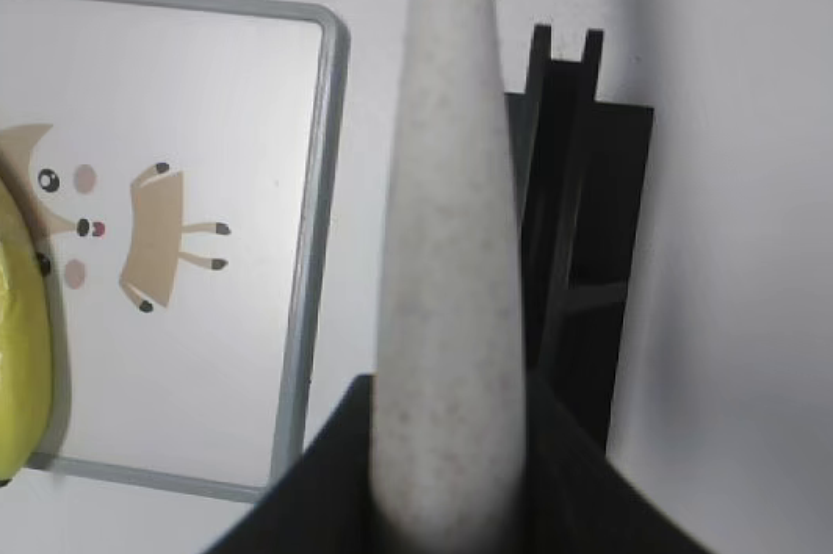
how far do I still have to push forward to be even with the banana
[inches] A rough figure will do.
~8 inches
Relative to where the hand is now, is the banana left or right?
Left
